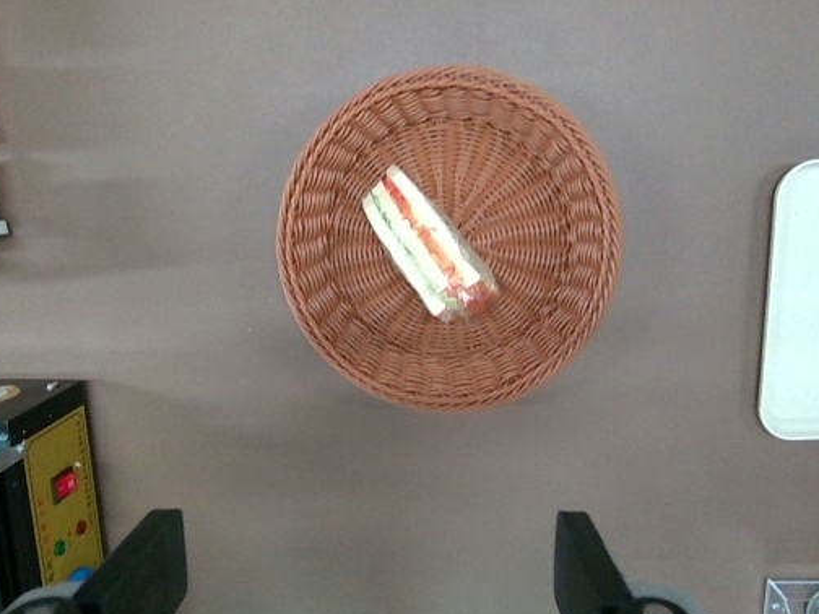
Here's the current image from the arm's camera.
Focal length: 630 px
1. how do i move the hand so it points straight at the sandwich, left/right and up/down
Give it in cm.
Move the gripper 2.0cm right and 5.4cm up.
2. Which side would I find the round reddish-brown basket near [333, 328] on relative to my fingers, left or right?
Looks like left.
3. What is the forward (approach-axis) distance from the jaw tips to the round reddish-brown basket in cm?
The round reddish-brown basket: 41.2cm.
4. how far is the sandwich in front of gripper along the direction its pointing
Give it in cm.
Around 33.7cm to go.
